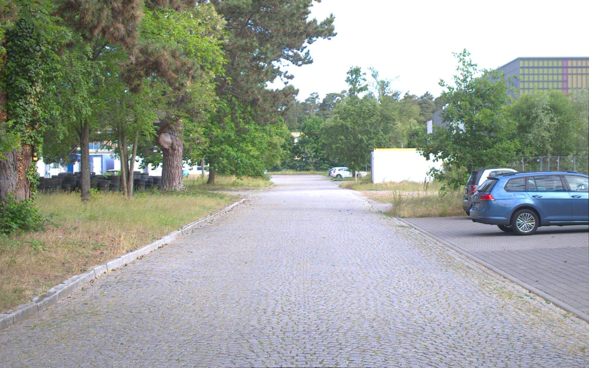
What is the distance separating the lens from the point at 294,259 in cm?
1765

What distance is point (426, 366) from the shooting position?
8.35m

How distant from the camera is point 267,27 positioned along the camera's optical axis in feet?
132

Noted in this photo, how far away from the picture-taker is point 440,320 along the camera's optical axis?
35.7 ft

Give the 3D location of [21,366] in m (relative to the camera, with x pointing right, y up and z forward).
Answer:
(-2.19, -1.50, 8.51)

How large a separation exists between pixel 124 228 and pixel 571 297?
11.7m

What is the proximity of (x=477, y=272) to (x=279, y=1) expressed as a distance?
24.0 metres

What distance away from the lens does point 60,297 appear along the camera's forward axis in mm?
12640

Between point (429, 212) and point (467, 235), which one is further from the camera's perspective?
point (429, 212)

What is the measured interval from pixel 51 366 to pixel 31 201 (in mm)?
10593

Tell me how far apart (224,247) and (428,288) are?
7.69m

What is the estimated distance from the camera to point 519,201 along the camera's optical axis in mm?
24514

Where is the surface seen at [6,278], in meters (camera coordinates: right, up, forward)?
(-3.70, -1.26, 13.58)

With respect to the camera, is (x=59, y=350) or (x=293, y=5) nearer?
(x=59, y=350)

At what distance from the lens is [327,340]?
9.35 metres

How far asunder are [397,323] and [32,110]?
417 inches

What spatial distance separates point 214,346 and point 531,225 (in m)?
16.6

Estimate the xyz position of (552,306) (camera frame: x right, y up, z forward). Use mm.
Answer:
(3155, -1519, 12749)

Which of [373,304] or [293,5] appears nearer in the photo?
[373,304]

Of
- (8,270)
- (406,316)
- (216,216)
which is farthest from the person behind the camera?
(216,216)

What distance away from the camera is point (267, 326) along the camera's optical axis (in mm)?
10242

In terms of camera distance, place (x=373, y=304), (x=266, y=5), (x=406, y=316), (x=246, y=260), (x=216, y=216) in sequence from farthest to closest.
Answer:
(x=266, y=5) → (x=216, y=216) → (x=246, y=260) → (x=373, y=304) → (x=406, y=316)

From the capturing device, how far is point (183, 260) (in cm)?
1810
